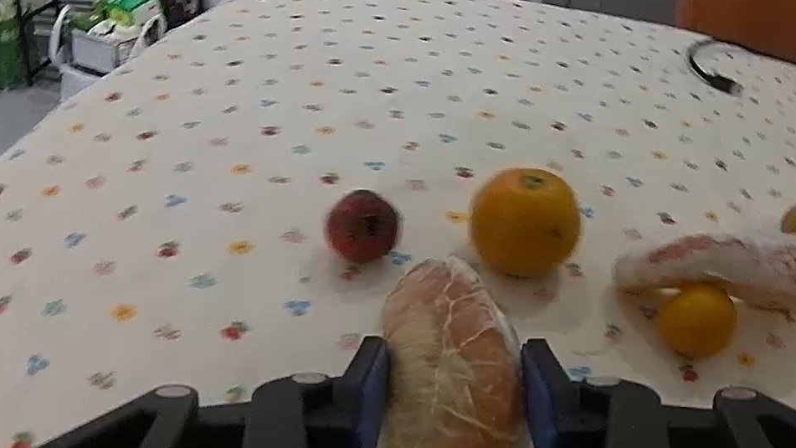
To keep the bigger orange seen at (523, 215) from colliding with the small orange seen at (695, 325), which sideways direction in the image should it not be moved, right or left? Right
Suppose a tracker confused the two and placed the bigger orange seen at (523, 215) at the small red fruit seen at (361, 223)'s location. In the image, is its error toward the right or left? Left
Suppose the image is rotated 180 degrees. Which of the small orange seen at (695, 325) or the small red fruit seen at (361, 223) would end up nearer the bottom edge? The small red fruit
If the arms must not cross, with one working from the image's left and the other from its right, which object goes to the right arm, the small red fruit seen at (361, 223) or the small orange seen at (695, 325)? The small orange
